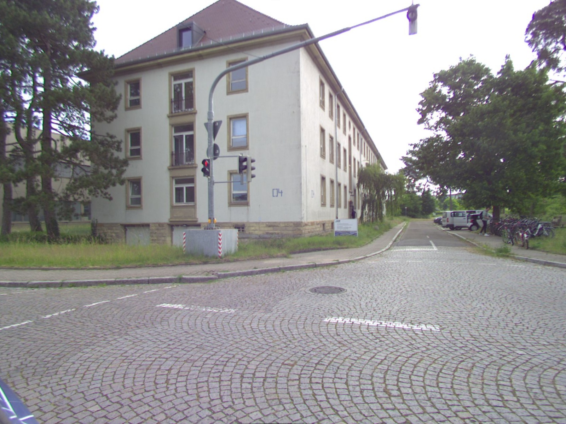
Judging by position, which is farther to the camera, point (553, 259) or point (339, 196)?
point (339, 196)

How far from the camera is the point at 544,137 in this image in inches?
862

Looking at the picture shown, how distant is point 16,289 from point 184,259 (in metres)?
4.36

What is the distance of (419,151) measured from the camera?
87.6 ft

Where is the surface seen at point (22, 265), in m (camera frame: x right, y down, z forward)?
(-7.83, 1.57, 10.49)

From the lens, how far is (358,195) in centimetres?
4290

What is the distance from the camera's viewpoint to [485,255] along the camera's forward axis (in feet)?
42.6

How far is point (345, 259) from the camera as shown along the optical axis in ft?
40.5

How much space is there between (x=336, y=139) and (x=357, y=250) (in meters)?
17.2

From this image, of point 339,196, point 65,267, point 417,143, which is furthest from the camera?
point 339,196

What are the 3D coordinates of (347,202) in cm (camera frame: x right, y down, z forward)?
(641, -87, 3531)

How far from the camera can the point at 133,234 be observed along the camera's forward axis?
25.5m

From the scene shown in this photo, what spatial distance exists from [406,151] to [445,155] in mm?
3502

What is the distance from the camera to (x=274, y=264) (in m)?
11.0

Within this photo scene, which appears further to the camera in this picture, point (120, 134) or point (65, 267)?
point (120, 134)

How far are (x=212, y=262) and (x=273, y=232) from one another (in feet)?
33.6

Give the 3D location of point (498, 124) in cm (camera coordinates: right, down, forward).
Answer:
(1383, -548, 2287)

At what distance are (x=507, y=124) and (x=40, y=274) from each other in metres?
25.5

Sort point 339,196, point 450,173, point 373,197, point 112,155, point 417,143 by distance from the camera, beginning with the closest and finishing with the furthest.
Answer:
1. point 112,155
2. point 450,173
3. point 417,143
4. point 339,196
5. point 373,197

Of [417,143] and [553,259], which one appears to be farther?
[417,143]

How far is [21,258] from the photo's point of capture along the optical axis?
10.9m

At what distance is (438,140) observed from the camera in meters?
27.3

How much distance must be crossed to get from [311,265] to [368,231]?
563 inches
